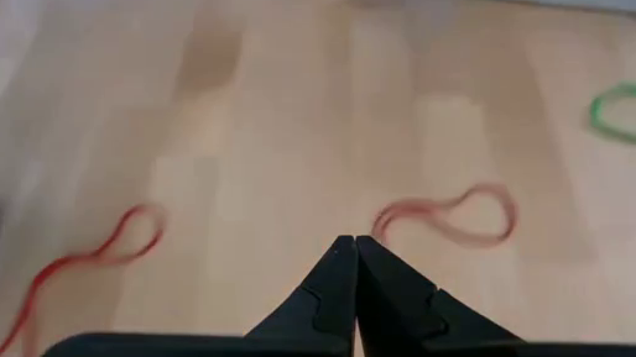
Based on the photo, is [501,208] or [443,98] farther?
[443,98]

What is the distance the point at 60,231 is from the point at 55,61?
167 millimetres

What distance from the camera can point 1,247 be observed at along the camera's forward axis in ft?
0.81

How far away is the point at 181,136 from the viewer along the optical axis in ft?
0.95

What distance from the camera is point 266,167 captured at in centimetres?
27.4

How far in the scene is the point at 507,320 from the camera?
0.724 feet

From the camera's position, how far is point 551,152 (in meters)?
0.28

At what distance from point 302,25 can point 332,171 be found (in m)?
0.15

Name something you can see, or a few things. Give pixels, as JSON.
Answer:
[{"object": "red band", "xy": [449, 218]}]

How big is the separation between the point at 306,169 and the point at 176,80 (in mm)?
136

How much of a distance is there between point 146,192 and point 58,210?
0.193 feet

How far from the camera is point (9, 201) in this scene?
0.26 m

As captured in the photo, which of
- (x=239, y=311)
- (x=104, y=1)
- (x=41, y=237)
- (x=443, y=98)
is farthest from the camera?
(x=104, y=1)

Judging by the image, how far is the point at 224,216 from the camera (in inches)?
10.07

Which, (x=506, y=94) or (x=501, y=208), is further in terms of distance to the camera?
(x=506, y=94)

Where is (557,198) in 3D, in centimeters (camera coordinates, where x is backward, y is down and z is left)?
(-25.9, 1.3, -15.3)

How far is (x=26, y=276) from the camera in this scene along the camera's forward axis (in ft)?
0.78

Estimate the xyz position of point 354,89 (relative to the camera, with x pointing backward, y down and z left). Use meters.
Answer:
(-0.310, -0.068, -0.028)
